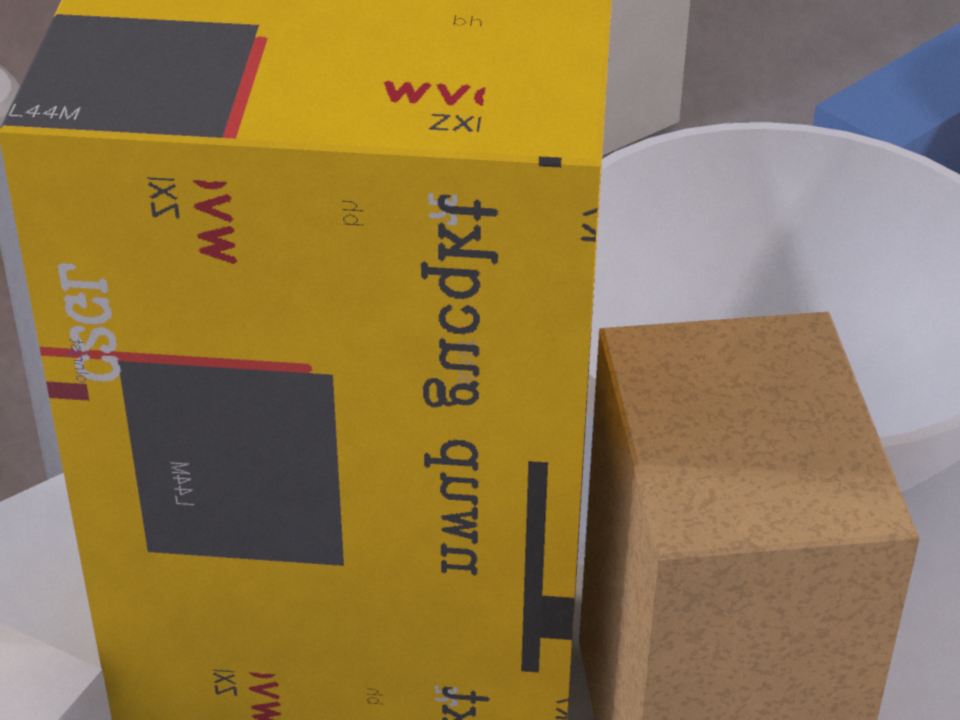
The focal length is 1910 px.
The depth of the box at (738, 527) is 33.3 centimeters.
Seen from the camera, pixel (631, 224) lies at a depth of 50.6 centimeters.
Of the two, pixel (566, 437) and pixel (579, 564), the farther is pixel (579, 564).
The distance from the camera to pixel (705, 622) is 34.0 centimeters.
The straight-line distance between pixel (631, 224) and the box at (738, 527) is 18.5 centimeters.
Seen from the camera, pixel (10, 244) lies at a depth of 147.9 centimeters.
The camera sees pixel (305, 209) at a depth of 31.2 centimeters.
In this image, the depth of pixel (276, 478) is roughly 35.5 centimeters.
